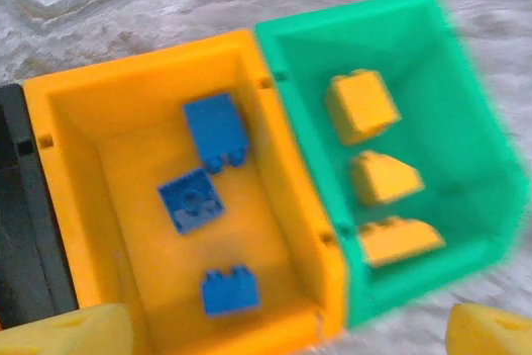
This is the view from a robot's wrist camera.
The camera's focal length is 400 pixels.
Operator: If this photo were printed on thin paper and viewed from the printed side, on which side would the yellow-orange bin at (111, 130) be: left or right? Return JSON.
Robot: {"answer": "left"}
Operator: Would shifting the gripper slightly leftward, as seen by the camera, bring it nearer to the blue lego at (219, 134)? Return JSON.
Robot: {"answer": "yes"}
